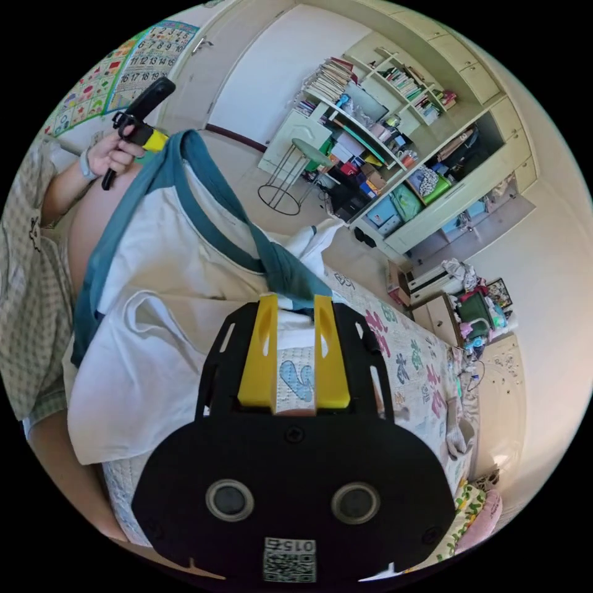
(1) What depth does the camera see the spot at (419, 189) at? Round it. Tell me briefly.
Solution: Along the camera's viewing axis, the spot at (419, 189) is 58 in out.
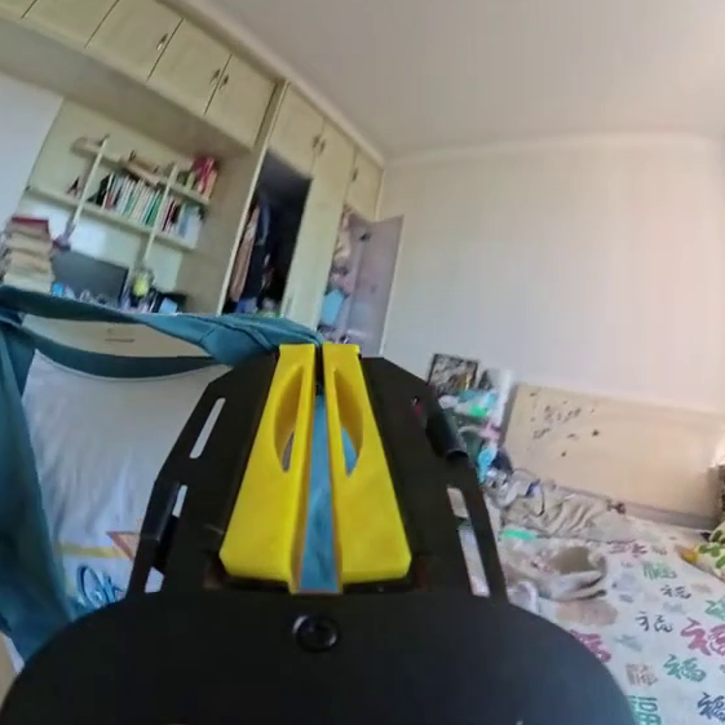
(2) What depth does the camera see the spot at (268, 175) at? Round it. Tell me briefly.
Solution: Along the camera's viewing axis, the spot at (268, 175) is 100 in out.
